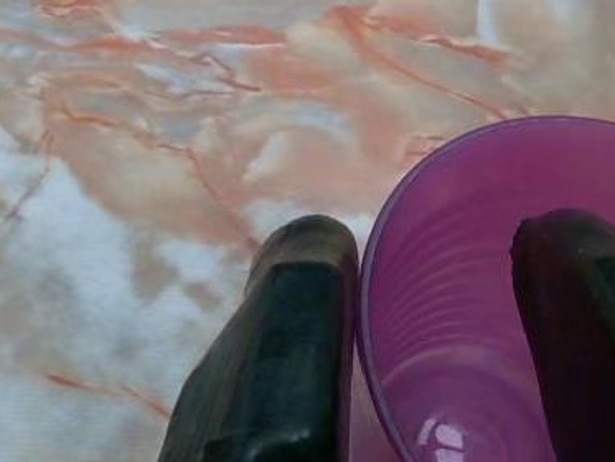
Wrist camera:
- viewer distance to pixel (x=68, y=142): 0.207 meters.
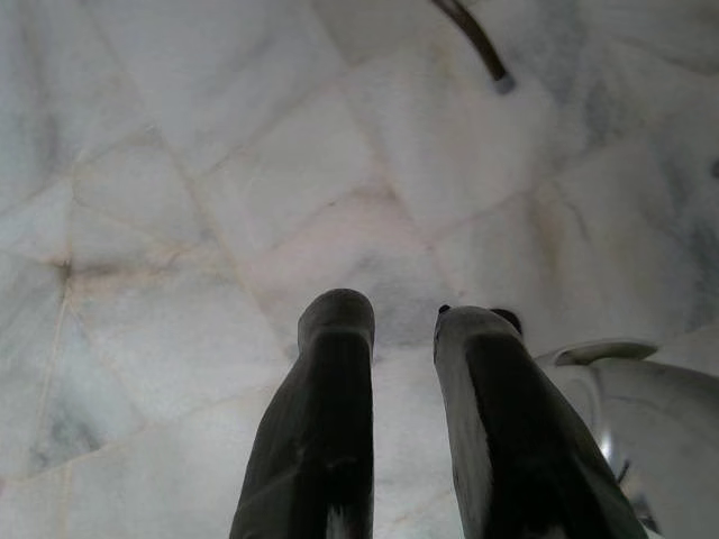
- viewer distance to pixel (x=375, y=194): 0.657 meters.
